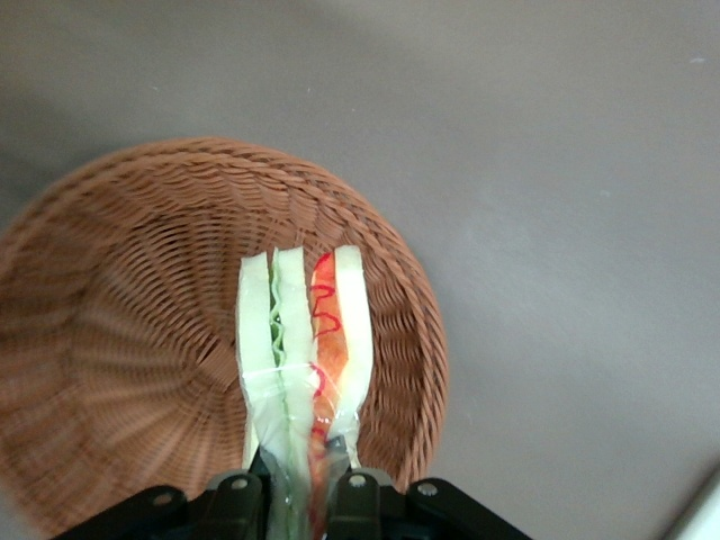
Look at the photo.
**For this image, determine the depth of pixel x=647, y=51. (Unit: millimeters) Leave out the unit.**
311

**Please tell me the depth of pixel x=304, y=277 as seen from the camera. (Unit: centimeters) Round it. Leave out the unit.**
15

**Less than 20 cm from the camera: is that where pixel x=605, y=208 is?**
No

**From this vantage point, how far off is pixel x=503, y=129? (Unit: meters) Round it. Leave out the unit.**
0.31

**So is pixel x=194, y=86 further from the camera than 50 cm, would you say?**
No

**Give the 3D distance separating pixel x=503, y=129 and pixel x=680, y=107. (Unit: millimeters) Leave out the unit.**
132

